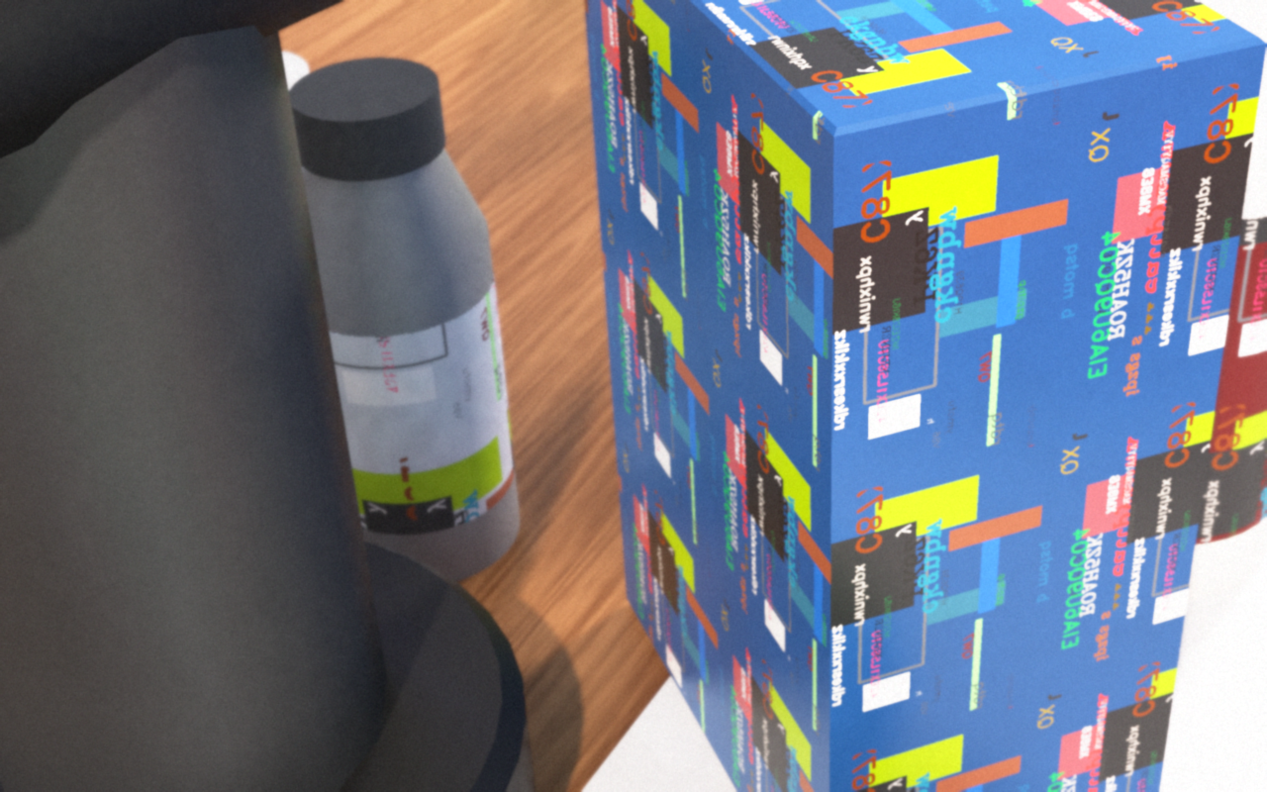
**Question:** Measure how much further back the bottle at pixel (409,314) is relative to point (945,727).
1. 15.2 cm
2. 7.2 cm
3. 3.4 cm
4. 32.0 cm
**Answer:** 2.

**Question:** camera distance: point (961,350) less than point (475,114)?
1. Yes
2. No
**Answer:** 1.

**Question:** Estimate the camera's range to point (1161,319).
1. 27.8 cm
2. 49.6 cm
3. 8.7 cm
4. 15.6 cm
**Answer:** 1.

